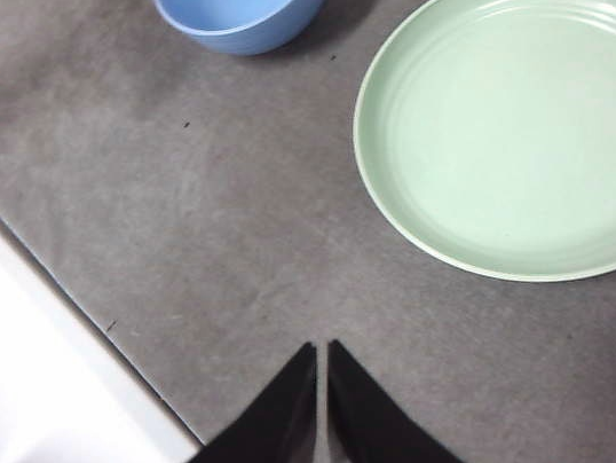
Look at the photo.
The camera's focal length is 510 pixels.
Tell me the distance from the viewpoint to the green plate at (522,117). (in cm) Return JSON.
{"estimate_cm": 31.2}
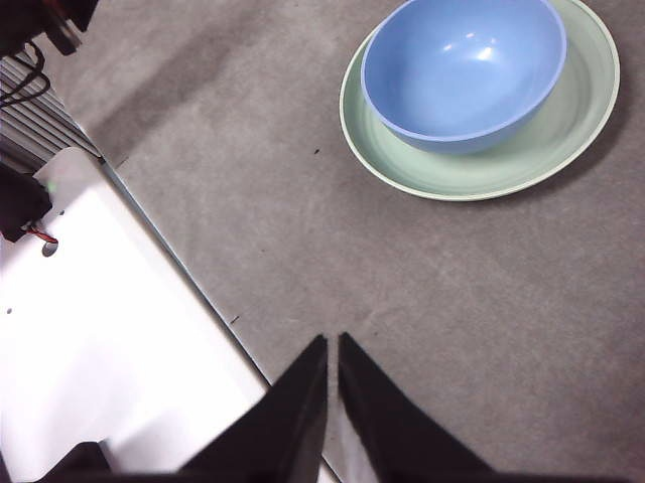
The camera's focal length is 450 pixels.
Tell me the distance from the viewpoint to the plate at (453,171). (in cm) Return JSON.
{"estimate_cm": 34.2}
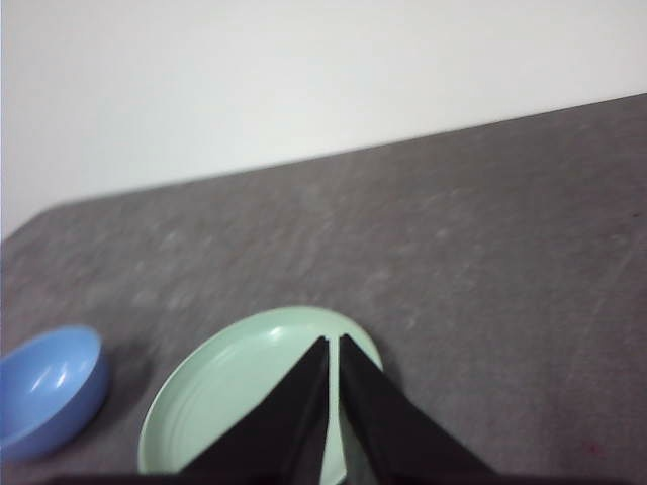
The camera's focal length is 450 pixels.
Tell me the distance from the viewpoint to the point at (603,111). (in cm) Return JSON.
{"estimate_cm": 64.2}
